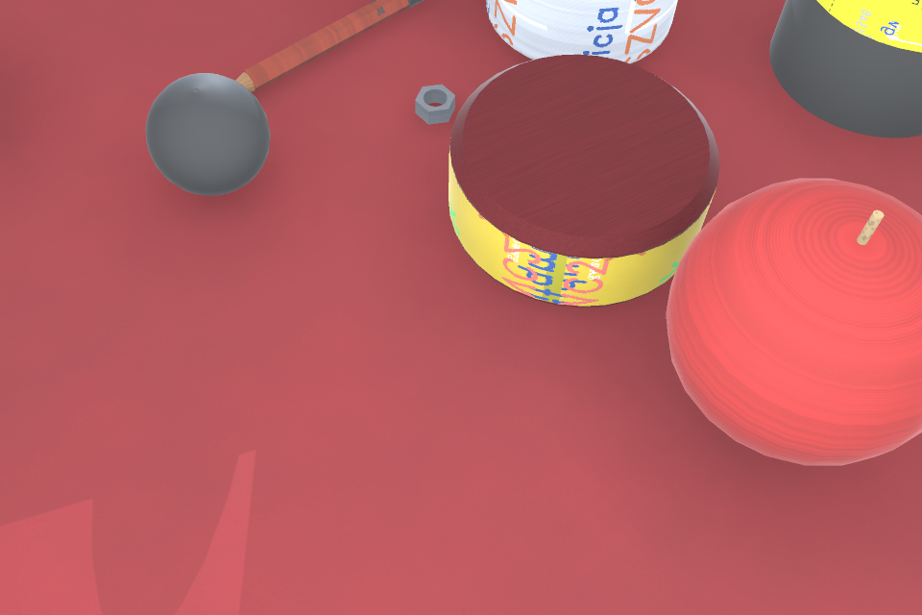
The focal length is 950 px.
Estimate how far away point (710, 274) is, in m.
0.24
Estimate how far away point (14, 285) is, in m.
0.30
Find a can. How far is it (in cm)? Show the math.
Pixel: (579, 179)
Endpoints: (448, 181), (716, 181)
Apparent size = 716 - 448 = 268 px
Real size: about 8.2 cm
Depth = focal length * real size / apparent size = 950 * 8.2 / 268 = 29.1 cm
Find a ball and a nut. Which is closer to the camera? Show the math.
Ball: at (207, 134), depth: about 29.5 cm
Nut: at (435, 96), depth: about 34.9 cm
Depths: 29.5 < 34.9
Closer: ball
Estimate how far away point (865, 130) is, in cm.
34.6
